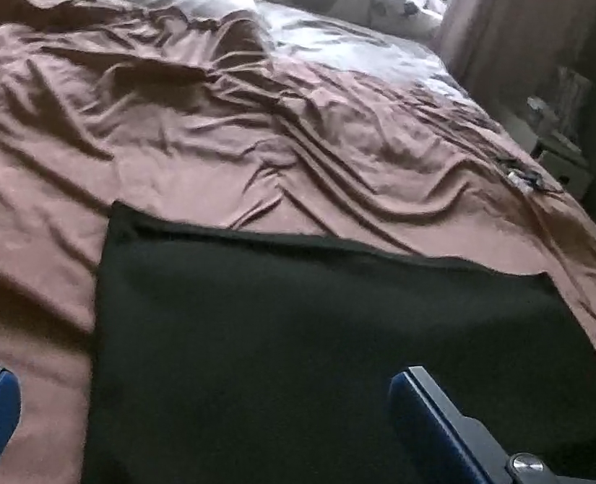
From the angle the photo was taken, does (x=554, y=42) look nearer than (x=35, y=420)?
No

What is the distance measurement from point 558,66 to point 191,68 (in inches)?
69.62

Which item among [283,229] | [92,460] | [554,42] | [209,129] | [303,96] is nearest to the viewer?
[92,460]

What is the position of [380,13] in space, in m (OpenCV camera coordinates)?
(0.358, -0.871, 1.548)

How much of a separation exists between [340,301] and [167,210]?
0.186 m

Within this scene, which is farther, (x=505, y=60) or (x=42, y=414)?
(x=505, y=60)

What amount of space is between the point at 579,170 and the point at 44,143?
184.9cm

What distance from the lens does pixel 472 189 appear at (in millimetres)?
698

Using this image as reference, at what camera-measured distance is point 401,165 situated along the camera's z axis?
2.201 ft

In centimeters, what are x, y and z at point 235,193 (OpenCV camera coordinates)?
(-6.9, -5.4, 48.4)

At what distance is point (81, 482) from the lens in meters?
0.195

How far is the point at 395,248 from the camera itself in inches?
20.09

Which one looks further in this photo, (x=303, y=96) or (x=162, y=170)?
(x=303, y=96)

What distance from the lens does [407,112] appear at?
2.862 feet

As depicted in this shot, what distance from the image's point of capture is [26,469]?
0.618ft

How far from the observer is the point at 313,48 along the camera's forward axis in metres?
1.040

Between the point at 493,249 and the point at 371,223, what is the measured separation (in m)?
0.215

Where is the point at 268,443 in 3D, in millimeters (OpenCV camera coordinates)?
(-14, 127, 261)

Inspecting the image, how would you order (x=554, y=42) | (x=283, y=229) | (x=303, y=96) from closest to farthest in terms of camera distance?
1. (x=283, y=229)
2. (x=303, y=96)
3. (x=554, y=42)

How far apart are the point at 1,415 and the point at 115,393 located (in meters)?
0.175

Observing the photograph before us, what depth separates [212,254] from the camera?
377 mm

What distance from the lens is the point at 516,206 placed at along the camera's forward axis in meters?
0.715

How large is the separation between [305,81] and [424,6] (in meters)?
1.208
